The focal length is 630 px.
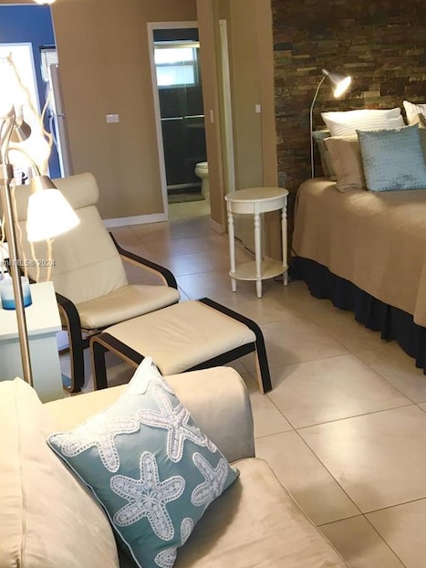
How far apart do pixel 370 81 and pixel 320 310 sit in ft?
5.76

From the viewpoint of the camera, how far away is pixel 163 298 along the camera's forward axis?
341cm

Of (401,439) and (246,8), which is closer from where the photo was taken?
(401,439)

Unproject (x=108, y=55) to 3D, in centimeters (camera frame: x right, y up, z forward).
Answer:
(-105, 229, 628)

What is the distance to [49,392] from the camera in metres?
2.37

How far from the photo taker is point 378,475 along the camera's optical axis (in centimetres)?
242

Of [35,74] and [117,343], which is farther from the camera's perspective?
[35,74]

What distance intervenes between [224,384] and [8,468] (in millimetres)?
756

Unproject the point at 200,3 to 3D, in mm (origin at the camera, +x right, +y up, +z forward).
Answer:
(-115, 2529, 5612)

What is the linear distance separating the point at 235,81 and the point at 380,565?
13.9ft

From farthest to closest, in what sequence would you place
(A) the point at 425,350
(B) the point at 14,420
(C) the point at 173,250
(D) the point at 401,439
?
(C) the point at 173,250, (A) the point at 425,350, (D) the point at 401,439, (B) the point at 14,420

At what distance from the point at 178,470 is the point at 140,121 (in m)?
5.48

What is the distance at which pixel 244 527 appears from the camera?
1591 mm

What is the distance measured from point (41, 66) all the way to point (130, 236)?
3.68 m

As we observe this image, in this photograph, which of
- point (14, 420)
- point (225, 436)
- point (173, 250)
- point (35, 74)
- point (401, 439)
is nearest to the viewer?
point (14, 420)

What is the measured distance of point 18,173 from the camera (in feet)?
19.1

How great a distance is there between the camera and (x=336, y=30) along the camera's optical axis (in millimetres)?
4350

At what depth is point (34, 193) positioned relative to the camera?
191cm

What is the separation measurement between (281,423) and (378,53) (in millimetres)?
2955

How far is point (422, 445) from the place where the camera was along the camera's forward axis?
8.50 ft

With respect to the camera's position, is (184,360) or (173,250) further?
(173,250)

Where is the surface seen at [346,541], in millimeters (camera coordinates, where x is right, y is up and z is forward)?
(441, -849, 2107)

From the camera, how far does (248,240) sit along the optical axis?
5.45 m
